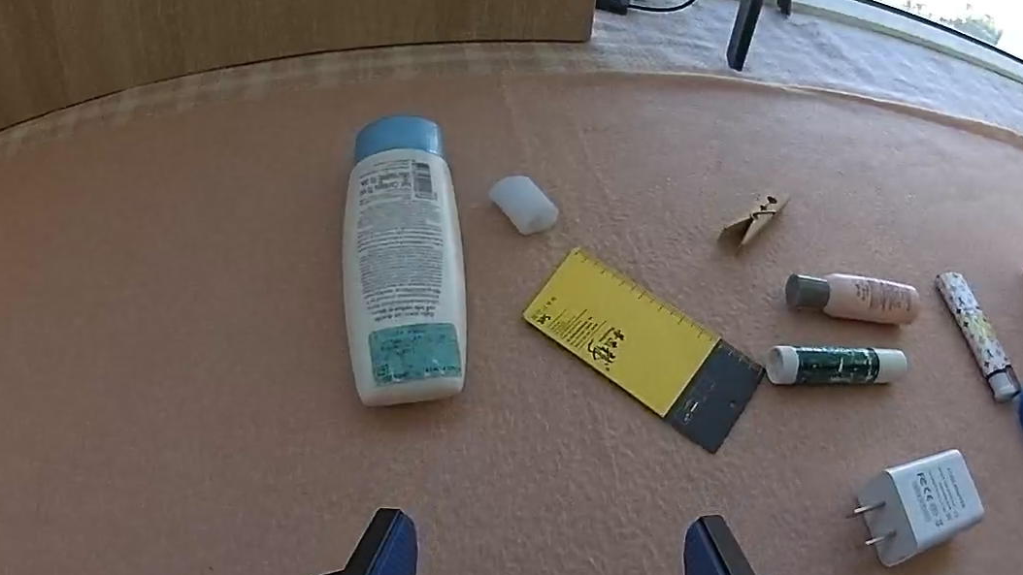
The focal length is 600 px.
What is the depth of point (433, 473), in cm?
19.8
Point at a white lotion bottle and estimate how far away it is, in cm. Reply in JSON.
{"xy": [404, 288], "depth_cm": 20.9}
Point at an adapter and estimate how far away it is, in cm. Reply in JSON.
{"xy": [922, 502], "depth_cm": 18.9}
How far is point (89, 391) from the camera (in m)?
0.191
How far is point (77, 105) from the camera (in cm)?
29.6
